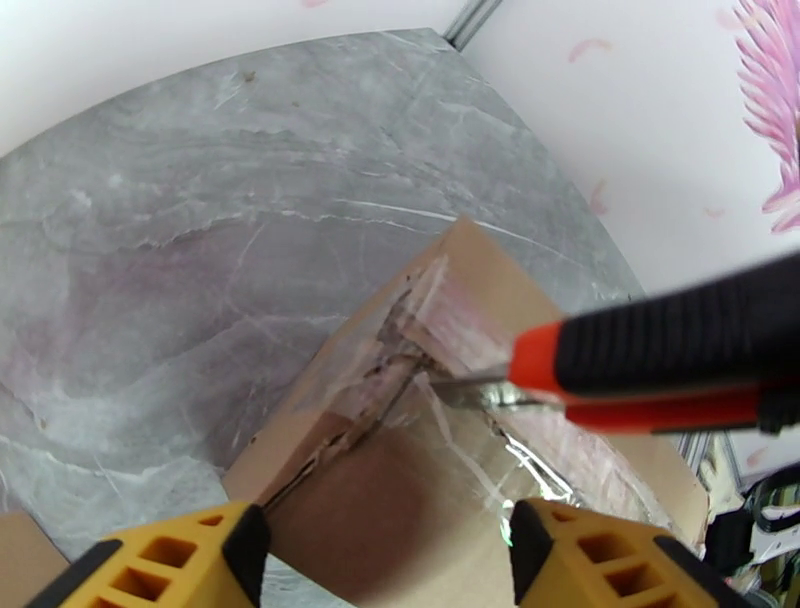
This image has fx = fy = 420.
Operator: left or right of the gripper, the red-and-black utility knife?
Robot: right
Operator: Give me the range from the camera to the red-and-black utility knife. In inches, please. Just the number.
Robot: 1.5
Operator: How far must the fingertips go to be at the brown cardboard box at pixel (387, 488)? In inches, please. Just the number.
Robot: 0.5
